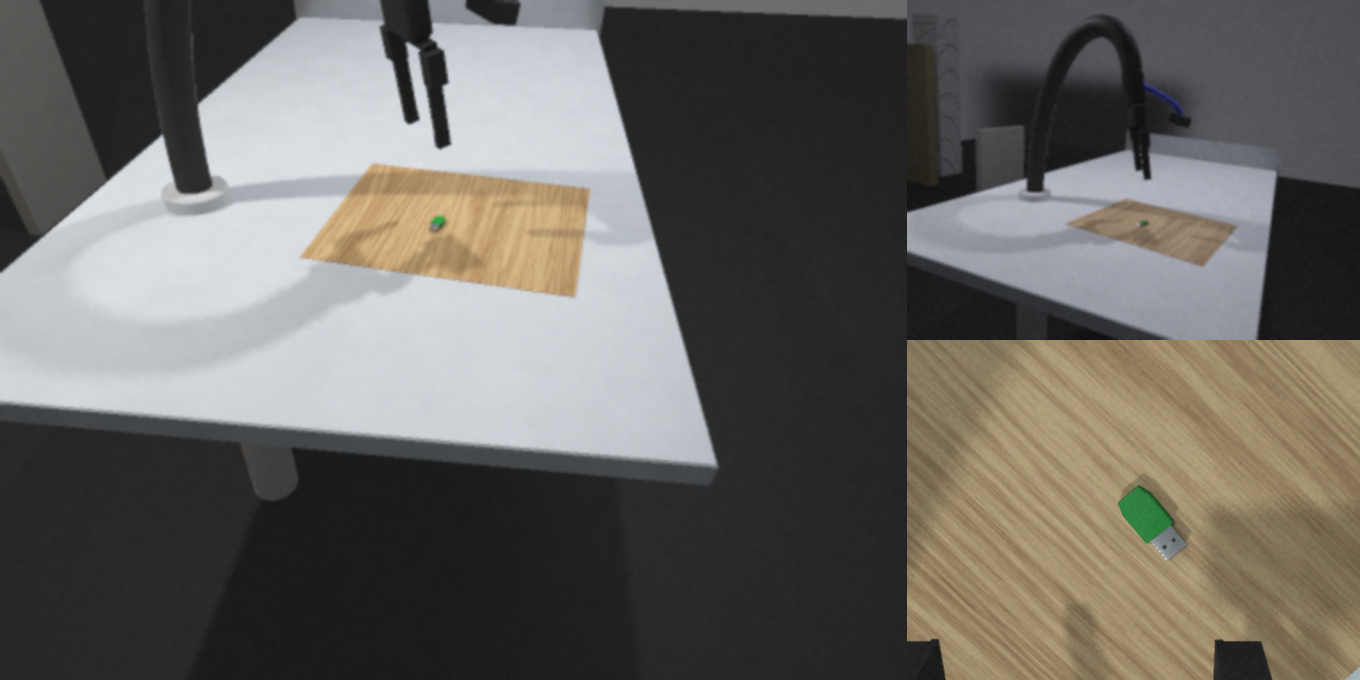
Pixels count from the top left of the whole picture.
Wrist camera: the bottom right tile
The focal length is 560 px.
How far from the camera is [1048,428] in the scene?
9.92 inches

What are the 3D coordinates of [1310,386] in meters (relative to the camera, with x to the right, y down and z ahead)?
(0.077, -0.053, 0.238)

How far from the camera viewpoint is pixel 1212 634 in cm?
26.6

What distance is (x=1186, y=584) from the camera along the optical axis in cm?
26.2

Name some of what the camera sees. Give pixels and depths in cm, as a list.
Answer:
- USB stick (1151, 521): 24.9 cm

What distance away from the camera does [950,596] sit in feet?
0.898

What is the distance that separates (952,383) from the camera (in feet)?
0.826

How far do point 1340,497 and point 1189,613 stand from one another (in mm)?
87

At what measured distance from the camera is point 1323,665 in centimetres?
26.4

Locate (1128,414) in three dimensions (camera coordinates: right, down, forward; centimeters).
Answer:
(-0.2, -4.3, 24.8)

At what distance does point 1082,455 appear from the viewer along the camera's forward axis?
25.3 centimetres

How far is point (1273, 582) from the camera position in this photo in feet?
0.845
